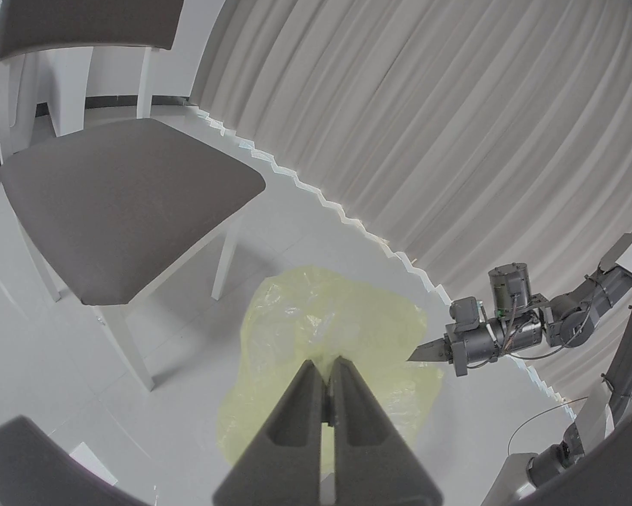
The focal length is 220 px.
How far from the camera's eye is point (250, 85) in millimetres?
1393

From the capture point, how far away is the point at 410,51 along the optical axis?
0.922 metres

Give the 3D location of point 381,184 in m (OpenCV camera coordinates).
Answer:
(0.412, -0.426, 1.328)

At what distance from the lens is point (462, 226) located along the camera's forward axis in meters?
1.181

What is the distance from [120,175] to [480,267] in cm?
165.6

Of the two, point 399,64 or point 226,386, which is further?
point 399,64

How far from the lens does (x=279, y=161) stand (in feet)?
5.121

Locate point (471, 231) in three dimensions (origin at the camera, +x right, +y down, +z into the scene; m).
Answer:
(0.942, -0.121, 1.171)

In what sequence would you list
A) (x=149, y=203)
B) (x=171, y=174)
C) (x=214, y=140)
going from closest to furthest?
(x=149, y=203) < (x=171, y=174) < (x=214, y=140)

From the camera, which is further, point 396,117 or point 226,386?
point 396,117

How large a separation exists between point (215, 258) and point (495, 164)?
1.471 m

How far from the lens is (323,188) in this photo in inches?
60.16

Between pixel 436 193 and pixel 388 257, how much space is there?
0.508m

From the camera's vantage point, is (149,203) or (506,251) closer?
(149,203)

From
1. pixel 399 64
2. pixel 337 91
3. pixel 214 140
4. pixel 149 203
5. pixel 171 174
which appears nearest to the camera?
pixel 149 203

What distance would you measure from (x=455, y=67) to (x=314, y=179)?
44.54 inches

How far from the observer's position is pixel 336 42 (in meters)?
1.035

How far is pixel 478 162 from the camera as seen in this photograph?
102.6 centimetres

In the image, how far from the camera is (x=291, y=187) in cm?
149.3

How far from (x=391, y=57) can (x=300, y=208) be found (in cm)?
108.9

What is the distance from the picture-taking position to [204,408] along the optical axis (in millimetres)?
453

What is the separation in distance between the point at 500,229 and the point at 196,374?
157.5cm

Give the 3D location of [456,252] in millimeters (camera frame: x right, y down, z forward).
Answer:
(891, 4, 1261)
